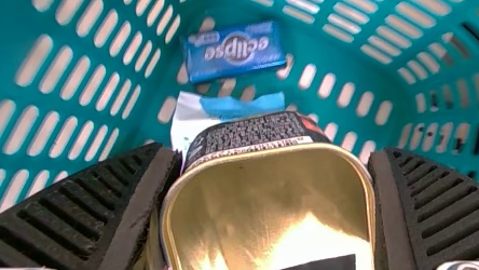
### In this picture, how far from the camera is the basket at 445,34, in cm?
Approx. 26.0 centimeters.

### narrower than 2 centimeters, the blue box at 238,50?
No.

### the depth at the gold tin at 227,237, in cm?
Approx. 10.6 centimeters.

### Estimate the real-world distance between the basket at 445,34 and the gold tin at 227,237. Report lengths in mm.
Approx. 205 millimeters.

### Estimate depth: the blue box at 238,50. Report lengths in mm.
Approx. 323 millimeters.

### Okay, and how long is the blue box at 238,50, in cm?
Approx. 7.1 centimeters.

